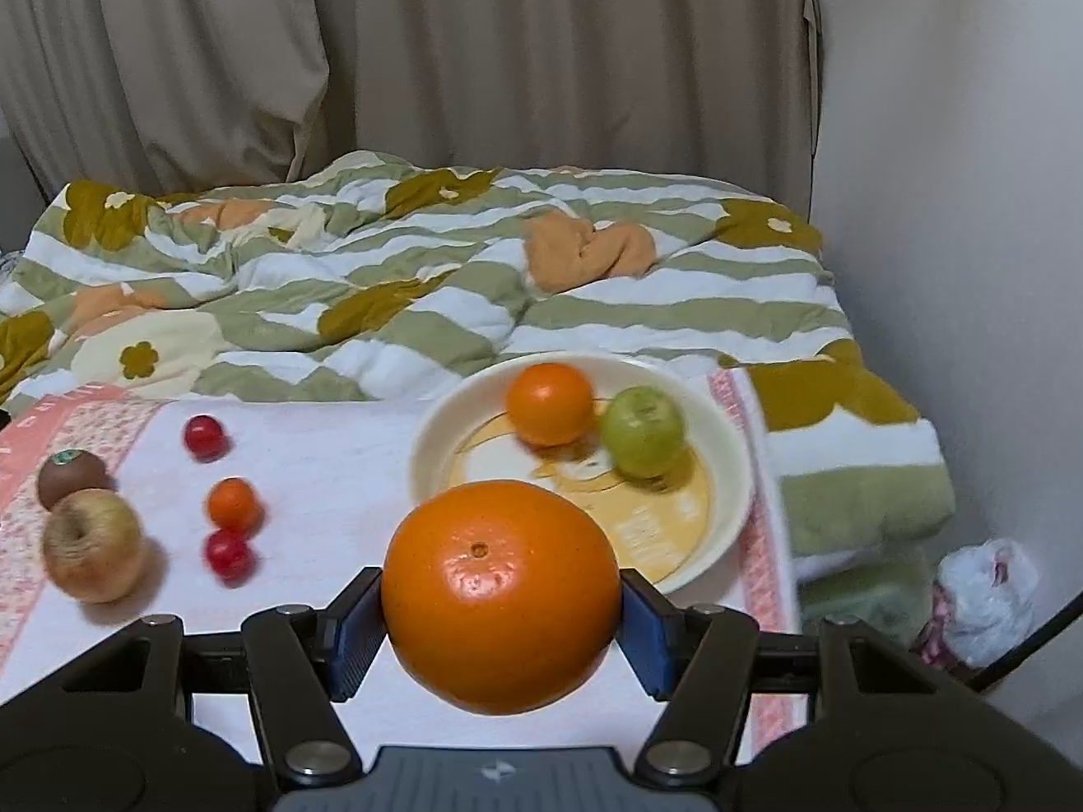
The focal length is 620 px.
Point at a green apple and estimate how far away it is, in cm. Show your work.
Location: (644, 420)
Edge pixels: (621, 392), (667, 470)
Size in the image = √((667 - 621)² + (470 - 392)²) = 91 px
Physical size ≈ 5.2 cm
Depth = focal length · physical size / size in the image = 620 · 5.2 / 91 = 35.4 cm
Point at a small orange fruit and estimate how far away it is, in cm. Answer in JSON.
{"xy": [233, 505], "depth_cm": 35.0}
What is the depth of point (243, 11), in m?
1.048
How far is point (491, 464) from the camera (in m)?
0.384
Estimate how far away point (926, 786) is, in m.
0.042
